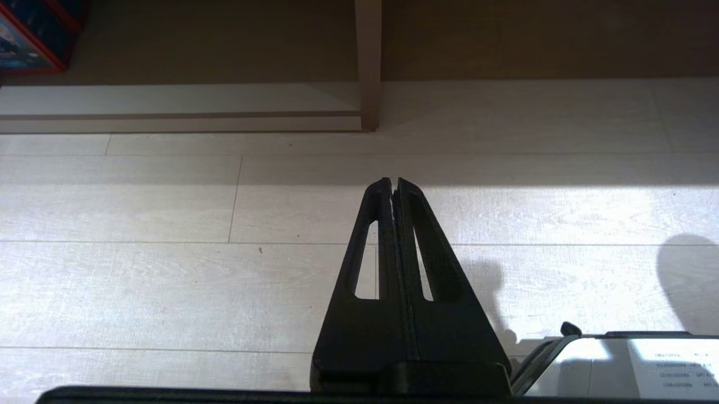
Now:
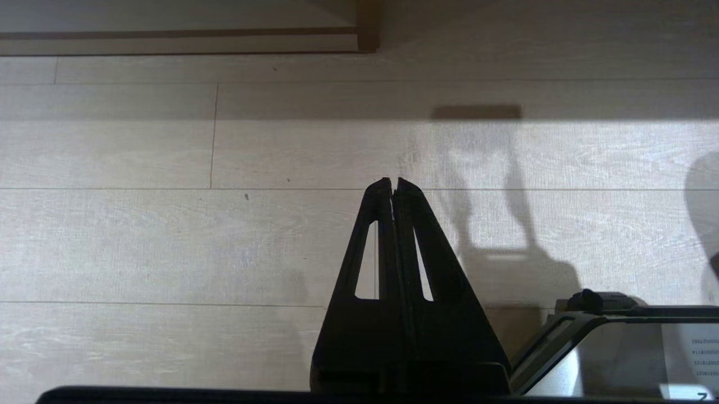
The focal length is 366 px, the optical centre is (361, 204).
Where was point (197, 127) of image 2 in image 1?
[221, 190]
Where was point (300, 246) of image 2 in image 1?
[307, 295]
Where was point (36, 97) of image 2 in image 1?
[87, 166]
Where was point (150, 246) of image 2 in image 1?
[168, 294]
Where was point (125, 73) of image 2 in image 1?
[165, 147]
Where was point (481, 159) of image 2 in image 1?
[468, 218]
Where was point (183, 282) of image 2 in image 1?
[195, 329]
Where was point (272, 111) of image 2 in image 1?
[286, 178]
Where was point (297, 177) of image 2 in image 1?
[306, 233]
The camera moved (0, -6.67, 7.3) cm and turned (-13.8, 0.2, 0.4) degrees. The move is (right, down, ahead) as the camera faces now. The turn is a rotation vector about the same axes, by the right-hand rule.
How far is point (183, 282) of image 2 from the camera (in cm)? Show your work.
Match in image 1: (195, 329)
Lens distortion: small
Without the rotation = (195, 329) rotated by (13.8, -0.2, -0.4) degrees = (202, 238)
Disparity in y = 238 - 282 = -44 px
Pixels from centre = 238 - 204 = 34 px
Depth = (focal length * move down - pixels from centre * move ahead) / disparity = (366 * (-6.67) - 34 * 7.3) / (-44) = (-2441.22 - 248.2) / (-44) = -2689.42 / (-44) = 61.1 cm
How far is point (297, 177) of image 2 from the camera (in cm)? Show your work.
Match in image 1: (306, 233)
Lens distortion: small
Without the rotation = (306, 233) rotated by (13.8, -0.2, -0.4) degrees = (304, 145)
Disparity in y = 145 - 177 = -32 px
Pixels from centre = 145 - 204 = -59 px
Depth = (focal length * move down - pixels from centre * move ahead) / disparity = (366 * (-6.67) - (-59) * 7.3) / (-32) = (-2441.22 - (-430.7)) / (-32) = -2010.52 / (-32) = 62.8 cm
